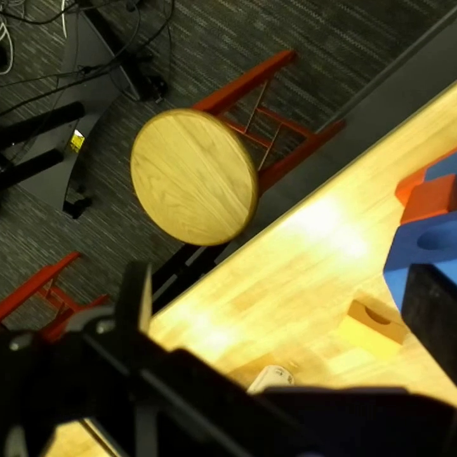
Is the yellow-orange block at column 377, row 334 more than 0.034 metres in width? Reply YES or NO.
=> YES
